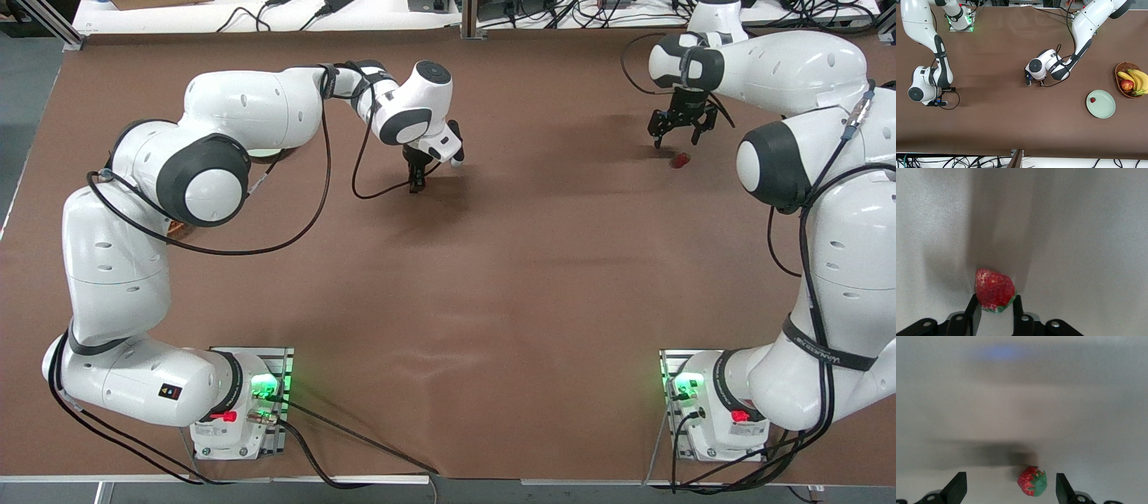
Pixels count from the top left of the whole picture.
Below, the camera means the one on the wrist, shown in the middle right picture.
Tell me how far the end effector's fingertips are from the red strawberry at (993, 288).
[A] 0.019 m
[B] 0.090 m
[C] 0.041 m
[C]
